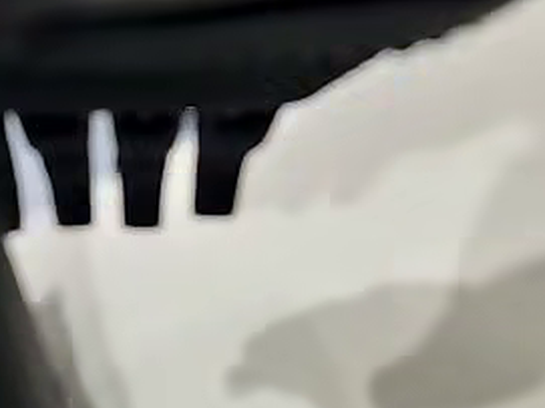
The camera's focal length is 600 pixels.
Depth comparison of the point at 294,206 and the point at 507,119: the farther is the point at 294,206.
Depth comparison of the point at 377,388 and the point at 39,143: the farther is the point at 377,388.
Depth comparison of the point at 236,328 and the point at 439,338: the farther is the point at 236,328.
